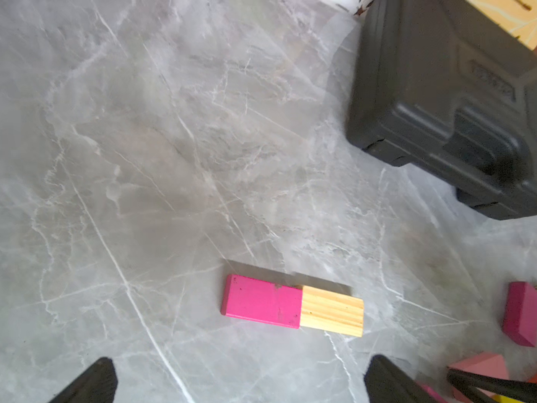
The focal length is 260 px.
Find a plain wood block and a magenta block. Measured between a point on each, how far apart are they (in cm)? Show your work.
Plain wood block: at (331, 311), depth: about 20.9 cm
Magenta block: at (257, 300), depth: about 19.2 cm
Difference in the image plane: about 6.3 cm
Depth difference = 20.9 - 19.2 = 1.7 cm
Straight-line distance = sqrt(difference in the image plane^2 + depth difference^2) = sqrt(6.3^2 + 1.7^2) = 6.5 cm
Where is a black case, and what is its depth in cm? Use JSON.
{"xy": [453, 109], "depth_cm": 23.0}
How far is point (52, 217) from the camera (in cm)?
17.5
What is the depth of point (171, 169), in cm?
20.7
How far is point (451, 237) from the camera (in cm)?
29.0
